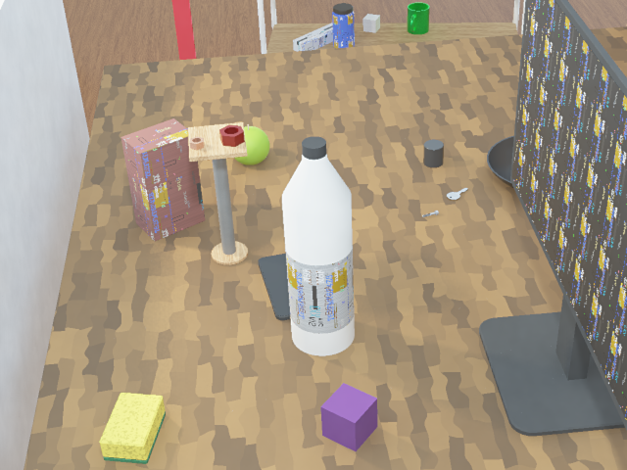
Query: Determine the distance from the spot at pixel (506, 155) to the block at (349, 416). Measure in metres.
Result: Approx. 0.71m
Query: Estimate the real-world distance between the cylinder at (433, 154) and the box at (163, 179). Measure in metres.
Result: Approx. 0.48m
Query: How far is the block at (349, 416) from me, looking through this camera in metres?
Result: Approx. 1.21m
